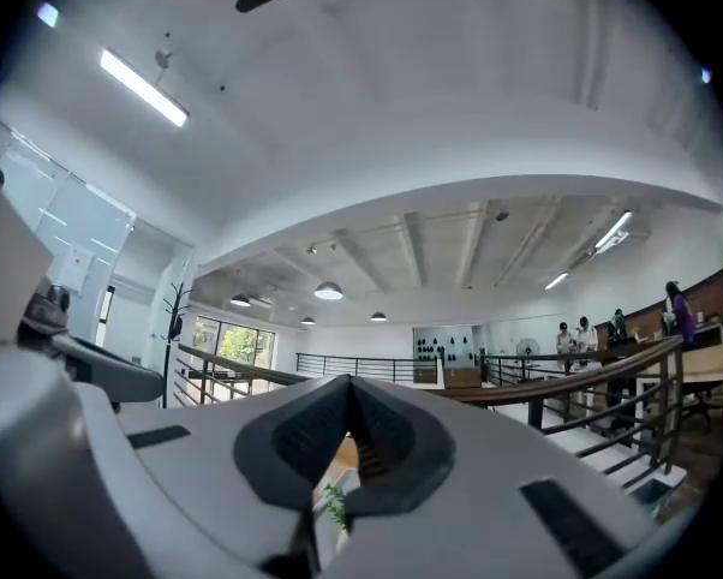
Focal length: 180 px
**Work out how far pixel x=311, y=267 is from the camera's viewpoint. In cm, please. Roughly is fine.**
The depth is 574 centimeters.

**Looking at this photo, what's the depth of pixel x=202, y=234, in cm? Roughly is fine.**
230 centimeters.

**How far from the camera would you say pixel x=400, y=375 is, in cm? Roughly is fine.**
About 712 centimeters.

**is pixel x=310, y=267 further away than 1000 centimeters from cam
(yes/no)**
no

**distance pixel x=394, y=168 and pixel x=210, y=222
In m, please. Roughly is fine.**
About 3.07 meters, straight-line.

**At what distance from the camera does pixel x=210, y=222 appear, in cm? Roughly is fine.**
It's roughly 245 centimeters from the lens.

